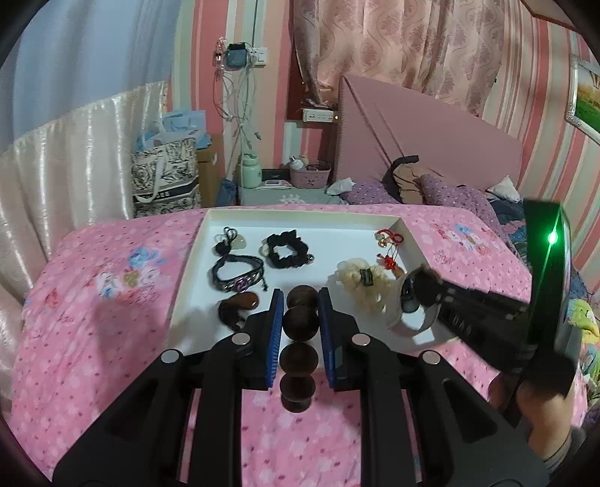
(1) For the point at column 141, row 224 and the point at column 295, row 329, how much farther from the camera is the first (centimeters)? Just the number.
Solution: 24.0
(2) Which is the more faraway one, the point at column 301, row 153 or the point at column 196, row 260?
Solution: point at column 301, row 153
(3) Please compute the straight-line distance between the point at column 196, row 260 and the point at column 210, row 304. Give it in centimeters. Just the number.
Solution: 6.7
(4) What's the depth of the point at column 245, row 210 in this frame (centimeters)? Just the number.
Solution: 35.0
